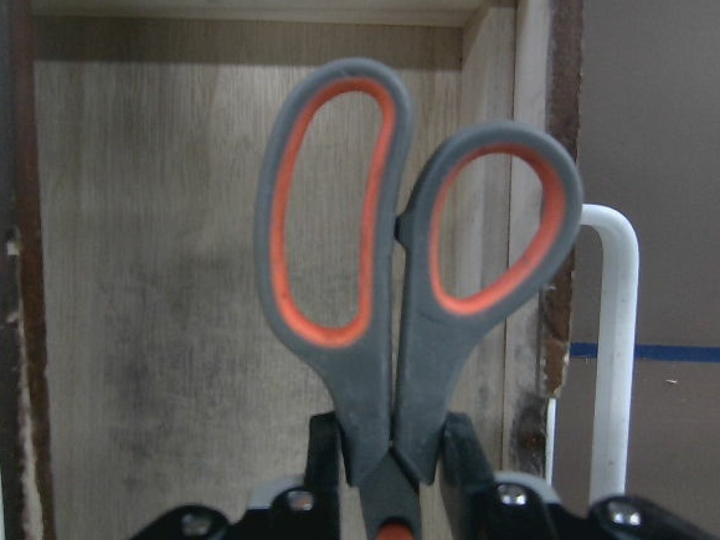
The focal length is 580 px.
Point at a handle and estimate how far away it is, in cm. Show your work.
Location: (350, 354)
Edge pixels: (257, 263), (390, 273)
Size in pixels = √((390 − 257)² + (273 − 263)²) = 133 px
Physical size ≈ 3.4 cm
Distance = focal length × physical size ÷ size in pixels = 580 × 3.4 ÷ 133 = 14.8 cm
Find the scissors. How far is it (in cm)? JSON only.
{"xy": [389, 433], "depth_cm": 14.8}
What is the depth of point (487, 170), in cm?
20.2
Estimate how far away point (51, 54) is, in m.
0.227
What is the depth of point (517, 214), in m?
0.194
